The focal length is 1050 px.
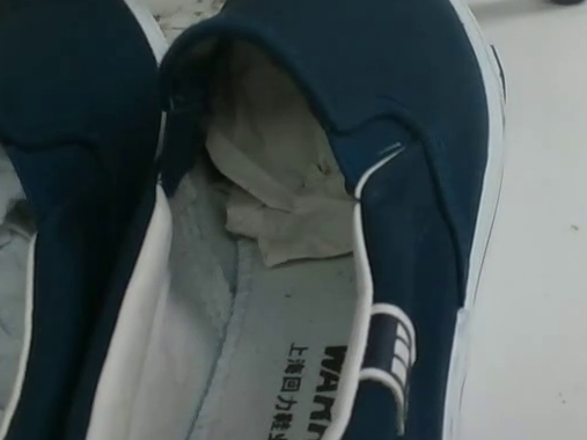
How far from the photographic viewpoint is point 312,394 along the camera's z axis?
23.9 centimetres

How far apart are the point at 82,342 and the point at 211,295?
49 millimetres

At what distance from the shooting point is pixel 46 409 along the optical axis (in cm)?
19.9

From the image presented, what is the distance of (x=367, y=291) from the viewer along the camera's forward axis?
0.675 feet

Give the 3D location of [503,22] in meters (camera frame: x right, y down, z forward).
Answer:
(0.076, -0.071, 0.374)

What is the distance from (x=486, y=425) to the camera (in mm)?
254

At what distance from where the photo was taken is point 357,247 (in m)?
0.219

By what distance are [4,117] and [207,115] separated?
54mm

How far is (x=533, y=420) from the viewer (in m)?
0.253

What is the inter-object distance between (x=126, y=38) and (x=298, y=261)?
0.093m

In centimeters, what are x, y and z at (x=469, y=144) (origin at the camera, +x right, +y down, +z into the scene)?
(4.8, -2.1, 28.1)

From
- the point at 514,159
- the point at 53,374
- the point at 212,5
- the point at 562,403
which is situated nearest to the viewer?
the point at 53,374

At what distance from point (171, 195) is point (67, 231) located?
0.024m

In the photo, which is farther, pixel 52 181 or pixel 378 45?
pixel 378 45

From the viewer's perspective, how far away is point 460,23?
315 millimetres

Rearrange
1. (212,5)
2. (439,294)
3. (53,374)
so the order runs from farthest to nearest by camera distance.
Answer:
(212,5) → (439,294) → (53,374)

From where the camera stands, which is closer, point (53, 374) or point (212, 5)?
point (53, 374)

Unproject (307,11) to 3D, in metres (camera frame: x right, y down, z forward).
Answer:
(0.004, -0.053, 0.269)

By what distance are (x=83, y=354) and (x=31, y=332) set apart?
0.011 metres

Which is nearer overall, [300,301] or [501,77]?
[300,301]

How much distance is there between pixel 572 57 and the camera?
1.159 feet

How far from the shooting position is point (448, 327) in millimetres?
232
